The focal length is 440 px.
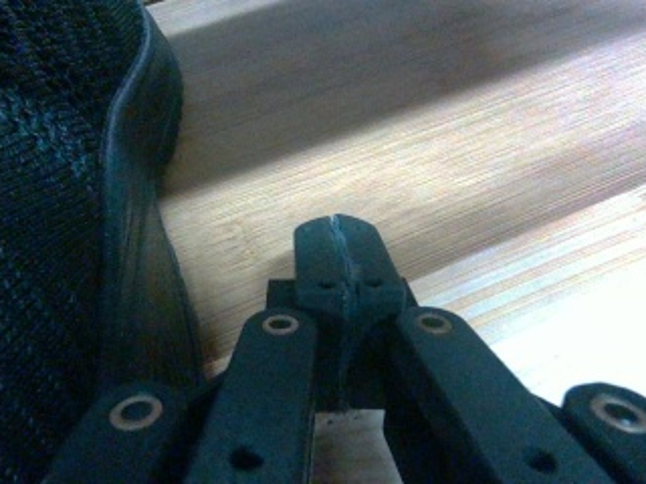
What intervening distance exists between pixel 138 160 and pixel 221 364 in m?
0.06

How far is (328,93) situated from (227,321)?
0.313 feet

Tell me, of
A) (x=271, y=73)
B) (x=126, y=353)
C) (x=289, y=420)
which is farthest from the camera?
(x=271, y=73)

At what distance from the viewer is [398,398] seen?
7.2 cm

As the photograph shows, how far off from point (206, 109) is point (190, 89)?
15mm

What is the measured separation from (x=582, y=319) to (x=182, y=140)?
0.13 metres

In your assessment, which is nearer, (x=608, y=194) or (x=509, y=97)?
(x=608, y=194)

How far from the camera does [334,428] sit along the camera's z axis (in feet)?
0.28

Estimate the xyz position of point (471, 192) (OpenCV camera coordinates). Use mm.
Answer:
(43, -15, 132)

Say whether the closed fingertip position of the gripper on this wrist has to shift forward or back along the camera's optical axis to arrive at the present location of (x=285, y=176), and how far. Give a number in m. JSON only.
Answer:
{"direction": "forward", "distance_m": 0.026}

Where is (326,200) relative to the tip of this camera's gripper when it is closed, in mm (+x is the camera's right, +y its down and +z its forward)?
(-1, -19, 20)

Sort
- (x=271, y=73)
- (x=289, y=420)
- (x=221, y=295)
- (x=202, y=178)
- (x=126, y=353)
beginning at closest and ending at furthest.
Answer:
(x=289, y=420), (x=126, y=353), (x=221, y=295), (x=202, y=178), (x=271, y=73)

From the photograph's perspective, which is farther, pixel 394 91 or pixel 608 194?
pixel 394 91

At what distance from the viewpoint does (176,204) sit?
134 mm

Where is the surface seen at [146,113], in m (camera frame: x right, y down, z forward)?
(-0.051, -0.037, 0.122)

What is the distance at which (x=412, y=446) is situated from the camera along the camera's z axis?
69 millimetres

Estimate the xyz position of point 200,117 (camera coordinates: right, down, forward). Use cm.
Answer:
(-4.5, -4.5, 15.6)

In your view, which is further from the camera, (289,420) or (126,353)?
(126,353)

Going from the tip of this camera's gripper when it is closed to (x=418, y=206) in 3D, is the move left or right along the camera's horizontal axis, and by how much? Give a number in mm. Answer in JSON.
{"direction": "right", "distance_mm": 26}

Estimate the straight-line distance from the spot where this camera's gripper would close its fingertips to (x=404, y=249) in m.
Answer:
0.02

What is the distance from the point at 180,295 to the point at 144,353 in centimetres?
3.0

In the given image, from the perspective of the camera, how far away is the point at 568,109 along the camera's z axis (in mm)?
150

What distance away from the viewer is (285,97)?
6.30 inches

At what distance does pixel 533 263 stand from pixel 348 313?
6.5 centimetres

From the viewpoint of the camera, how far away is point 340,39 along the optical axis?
0.18 m

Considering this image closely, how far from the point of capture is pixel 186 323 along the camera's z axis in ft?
0.32

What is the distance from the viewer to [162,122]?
141 millimetres
